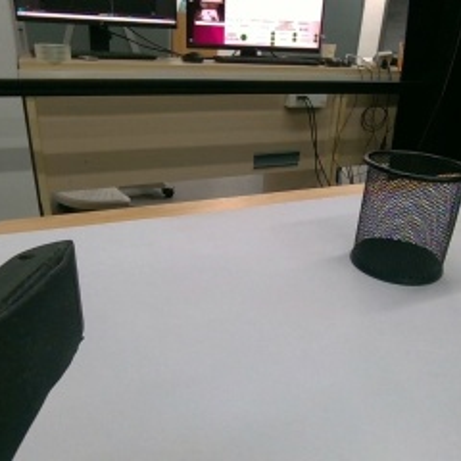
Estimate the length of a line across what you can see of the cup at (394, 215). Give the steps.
Actual size ~ 7.5 cm
Edges: (361, 210), (454, 225)
Size in the image = sqrt((454 - 361)**2 + (225 - 210)**2) = 94 px
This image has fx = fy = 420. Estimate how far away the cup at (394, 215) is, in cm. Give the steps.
Depth = focal length * actual size / size in the image = 420 * 7.5 / 94 = 33.5 cm
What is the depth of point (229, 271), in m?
0.368
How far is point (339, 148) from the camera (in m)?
1.786
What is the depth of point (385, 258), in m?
0.358
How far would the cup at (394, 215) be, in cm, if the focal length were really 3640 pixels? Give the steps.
Depth = focal length * actual size / size in the image = 3640 * 7.5 / 94 = 290.4 cm
